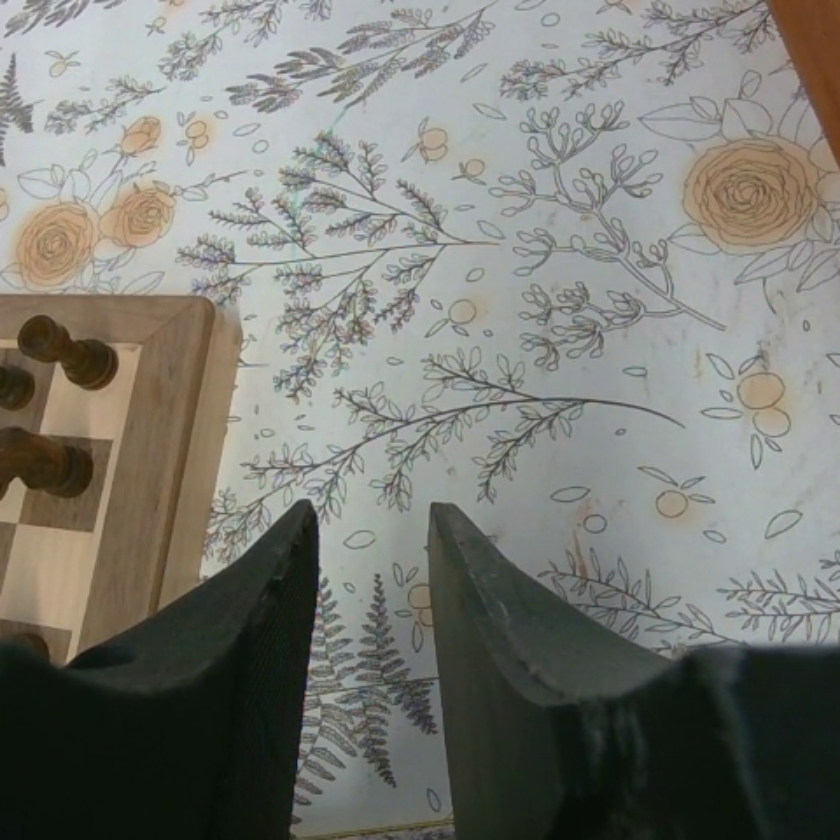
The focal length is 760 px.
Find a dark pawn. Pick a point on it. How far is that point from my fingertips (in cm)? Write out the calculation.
Where the fingertips would meet: pixel (374, 521), depth ≈ 14.9 cm
Dark pawn: pixel (90, 359), depth ≈ 24.6 cm
Ahead = object depth - fingertip depth = 24.6 - 14.9 = 9.7 cm
Right of the fingertips ≈ -9.3 cm
Down from the fingertips ≈ -4.1 cm
Distance = √(ahead² + right² + down²) = √(9.7² + (-9.3)² + (-4.1)²) = 14.0 cm
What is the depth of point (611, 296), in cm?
24.0
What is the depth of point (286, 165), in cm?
28.9
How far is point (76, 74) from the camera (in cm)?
33.5
